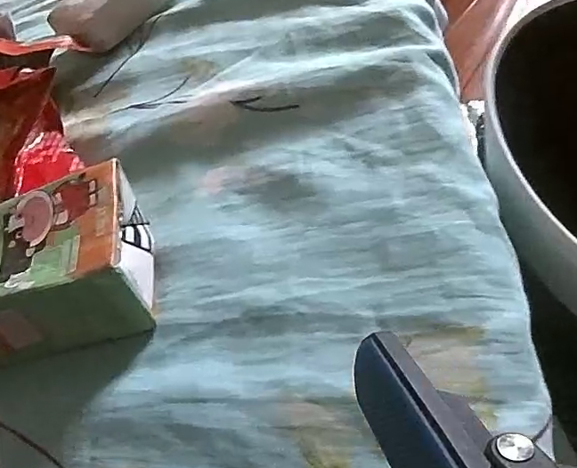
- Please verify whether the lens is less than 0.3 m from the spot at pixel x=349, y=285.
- Yep
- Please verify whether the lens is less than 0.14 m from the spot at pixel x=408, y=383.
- Yep
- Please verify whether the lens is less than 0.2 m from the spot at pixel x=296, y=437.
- Yep
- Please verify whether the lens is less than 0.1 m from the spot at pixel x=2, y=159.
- Nope
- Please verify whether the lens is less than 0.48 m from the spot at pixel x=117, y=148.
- Yep
